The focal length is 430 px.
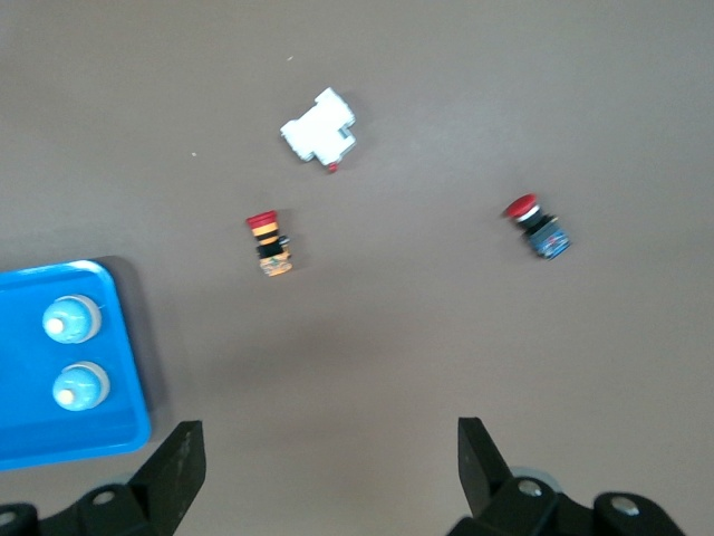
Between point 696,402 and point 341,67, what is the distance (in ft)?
2.055

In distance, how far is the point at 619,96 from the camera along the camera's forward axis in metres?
0.509

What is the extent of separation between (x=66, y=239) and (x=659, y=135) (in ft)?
2.484

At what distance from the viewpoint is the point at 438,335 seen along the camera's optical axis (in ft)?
1.845

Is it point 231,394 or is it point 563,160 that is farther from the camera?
point 231,394

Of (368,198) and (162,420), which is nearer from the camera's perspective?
(368,198)

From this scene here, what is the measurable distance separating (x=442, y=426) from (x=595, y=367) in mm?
214

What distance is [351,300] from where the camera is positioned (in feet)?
1.837

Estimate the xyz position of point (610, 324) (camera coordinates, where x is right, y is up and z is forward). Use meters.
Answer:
(0.323, -0.070, 0.551)

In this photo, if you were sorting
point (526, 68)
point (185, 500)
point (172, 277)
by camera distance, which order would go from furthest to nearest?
point (172, 277) → point (526, 68) → point (185, 500)

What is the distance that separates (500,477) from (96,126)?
23.98 inches

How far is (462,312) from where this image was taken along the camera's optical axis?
21.90 inches

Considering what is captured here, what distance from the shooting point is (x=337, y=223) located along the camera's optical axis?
54.6cm

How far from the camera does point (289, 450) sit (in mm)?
596

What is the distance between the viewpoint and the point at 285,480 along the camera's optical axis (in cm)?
60.3

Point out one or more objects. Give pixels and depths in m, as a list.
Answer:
- bells [70,321]: 0.538 m

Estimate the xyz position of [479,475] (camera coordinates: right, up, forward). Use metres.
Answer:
(0.034, -0.058, 0.122)

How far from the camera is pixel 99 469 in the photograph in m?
0.613
